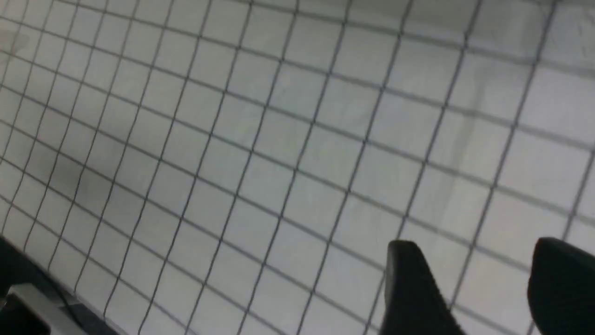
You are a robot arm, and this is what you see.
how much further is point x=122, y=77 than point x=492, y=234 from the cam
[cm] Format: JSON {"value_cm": 17.9}
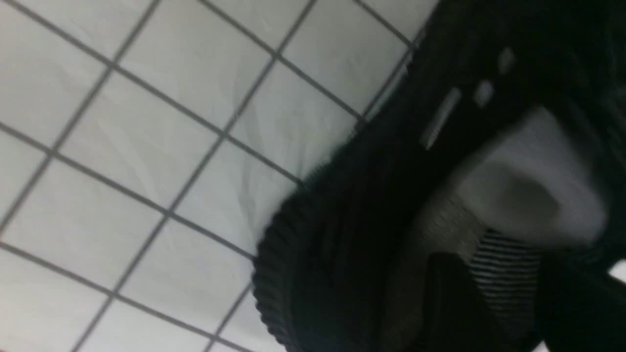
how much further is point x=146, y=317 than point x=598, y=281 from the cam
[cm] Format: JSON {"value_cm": 9.4}
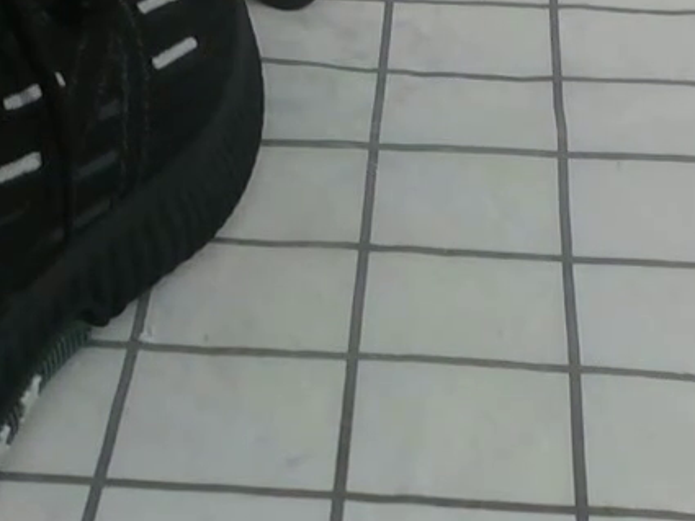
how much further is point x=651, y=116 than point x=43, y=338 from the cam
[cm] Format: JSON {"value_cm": 11.0}
